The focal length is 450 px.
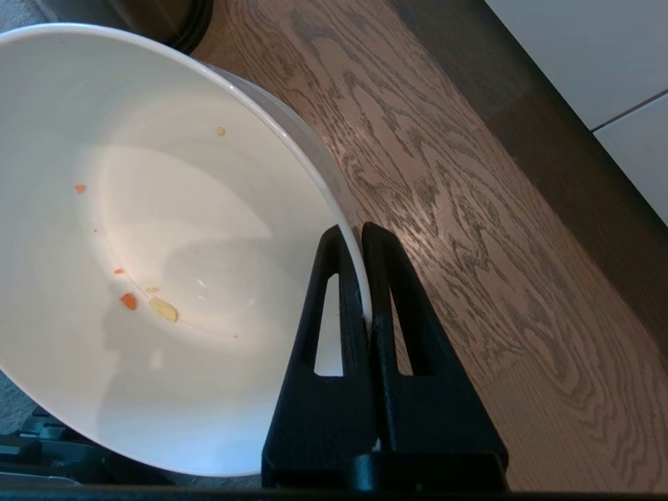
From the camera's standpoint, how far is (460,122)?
0.646 metres

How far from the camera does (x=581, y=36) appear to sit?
457 mm

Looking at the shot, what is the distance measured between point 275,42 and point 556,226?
48.4cm

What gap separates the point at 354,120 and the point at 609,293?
1.432ft

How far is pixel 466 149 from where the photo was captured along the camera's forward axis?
643mm

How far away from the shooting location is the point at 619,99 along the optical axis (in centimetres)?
46.6

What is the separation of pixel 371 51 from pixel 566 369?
1.746 ft

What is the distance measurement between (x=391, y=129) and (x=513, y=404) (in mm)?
424

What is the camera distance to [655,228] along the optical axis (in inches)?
25.27

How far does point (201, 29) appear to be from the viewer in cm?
63.8

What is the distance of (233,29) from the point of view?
65.7cm

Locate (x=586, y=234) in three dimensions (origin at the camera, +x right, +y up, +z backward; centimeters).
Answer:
(35.6, 2.3, -63.9)

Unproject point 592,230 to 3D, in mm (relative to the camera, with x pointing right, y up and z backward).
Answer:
(365, 28, -639)

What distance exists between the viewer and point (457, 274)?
632mm

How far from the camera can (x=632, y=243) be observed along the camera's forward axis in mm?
640

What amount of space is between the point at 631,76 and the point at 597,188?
237 millimetres

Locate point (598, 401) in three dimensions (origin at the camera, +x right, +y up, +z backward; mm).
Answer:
(372, -213, -633)

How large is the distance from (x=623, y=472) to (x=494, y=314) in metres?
0.287
